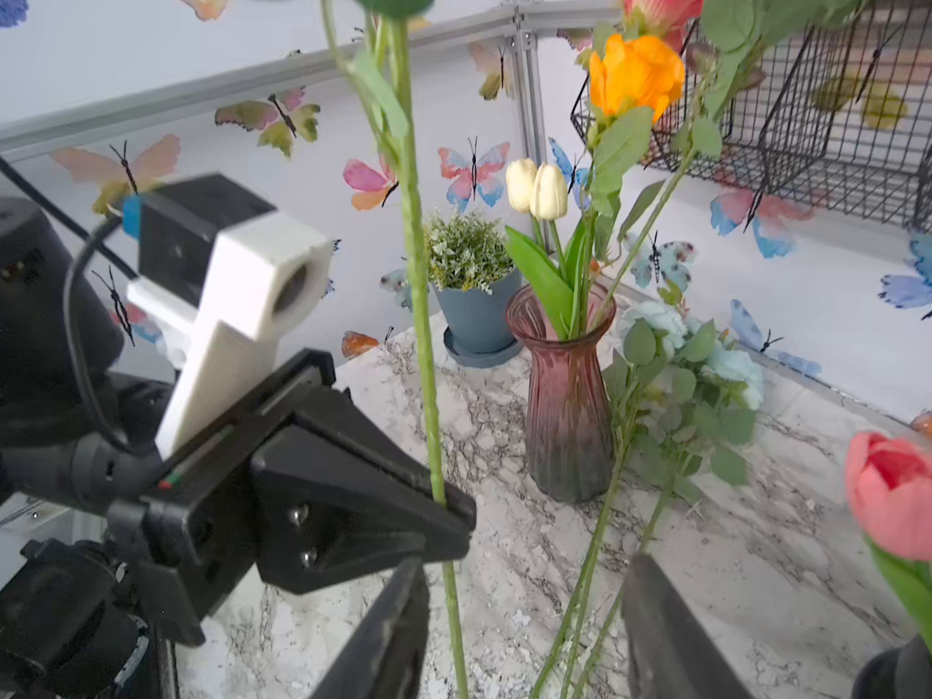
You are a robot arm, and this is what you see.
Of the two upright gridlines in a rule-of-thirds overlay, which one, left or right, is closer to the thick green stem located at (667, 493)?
right
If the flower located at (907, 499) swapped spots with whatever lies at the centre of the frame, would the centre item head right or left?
right
